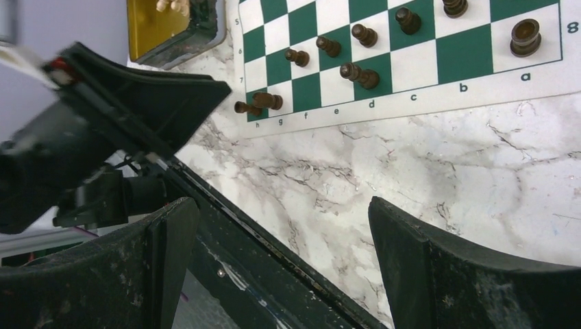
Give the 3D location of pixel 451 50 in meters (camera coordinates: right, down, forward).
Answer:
(0.124, -0.090, 0.229)

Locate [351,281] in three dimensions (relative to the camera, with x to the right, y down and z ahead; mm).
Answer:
(59, 114, 295)

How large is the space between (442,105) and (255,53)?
0.225 meters

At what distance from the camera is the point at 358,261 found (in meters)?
0.289

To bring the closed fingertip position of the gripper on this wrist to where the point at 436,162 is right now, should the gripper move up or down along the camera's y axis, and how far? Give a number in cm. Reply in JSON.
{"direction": "up", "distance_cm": 2.2}

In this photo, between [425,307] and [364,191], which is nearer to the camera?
[425,307]

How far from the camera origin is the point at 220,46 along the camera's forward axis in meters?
0.406

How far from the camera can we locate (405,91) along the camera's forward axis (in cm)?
25.3

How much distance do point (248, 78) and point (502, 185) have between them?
28.9 cm

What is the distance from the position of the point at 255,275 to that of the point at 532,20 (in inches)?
14.16

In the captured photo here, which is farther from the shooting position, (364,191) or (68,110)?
(364,191)

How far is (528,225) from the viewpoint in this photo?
20.5cm

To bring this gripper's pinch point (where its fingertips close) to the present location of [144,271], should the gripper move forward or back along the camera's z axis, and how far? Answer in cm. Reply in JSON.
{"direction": "back", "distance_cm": 5.1}

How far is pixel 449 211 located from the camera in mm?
236

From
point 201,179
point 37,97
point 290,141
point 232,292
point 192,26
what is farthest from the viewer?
point 37,97

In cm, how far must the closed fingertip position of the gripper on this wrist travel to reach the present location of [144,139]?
14.0

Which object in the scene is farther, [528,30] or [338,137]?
[338,137]

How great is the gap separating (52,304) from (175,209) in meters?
0.065

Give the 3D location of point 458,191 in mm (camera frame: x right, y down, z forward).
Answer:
(131, 20, 232)

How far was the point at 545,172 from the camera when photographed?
0.198 metres

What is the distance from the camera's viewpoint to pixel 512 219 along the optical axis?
0.691 feet

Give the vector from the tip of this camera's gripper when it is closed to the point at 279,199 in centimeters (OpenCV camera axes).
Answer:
(-1.0, 2.1, 20.2)

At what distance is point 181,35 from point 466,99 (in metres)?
0.329

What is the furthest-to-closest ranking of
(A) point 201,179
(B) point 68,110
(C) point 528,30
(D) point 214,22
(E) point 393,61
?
(A) point 201,179 > (D) point 214,22 > (E) point 393,61 > (B) point 68,110 > (C) point 528,30

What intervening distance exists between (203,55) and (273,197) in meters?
0.235

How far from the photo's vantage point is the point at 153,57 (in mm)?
433

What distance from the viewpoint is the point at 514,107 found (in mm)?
207
